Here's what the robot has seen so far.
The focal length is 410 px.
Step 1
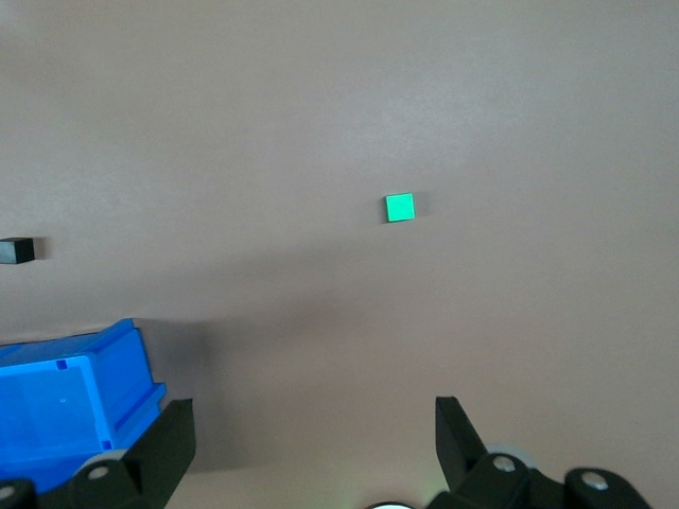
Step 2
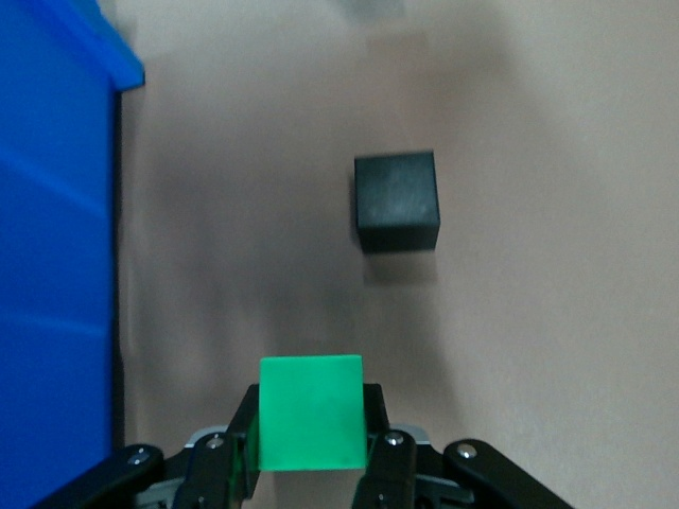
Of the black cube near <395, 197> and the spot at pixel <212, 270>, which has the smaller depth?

the black cube near <395, 197>

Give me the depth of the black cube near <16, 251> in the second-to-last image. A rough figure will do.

approximately 60 cm

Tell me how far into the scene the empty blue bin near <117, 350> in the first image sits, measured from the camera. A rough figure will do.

approximately 58 cm

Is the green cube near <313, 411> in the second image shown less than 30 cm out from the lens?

yes

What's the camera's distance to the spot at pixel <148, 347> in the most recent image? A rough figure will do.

approximately 21 cm

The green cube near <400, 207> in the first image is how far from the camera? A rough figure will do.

approximately 56 cm

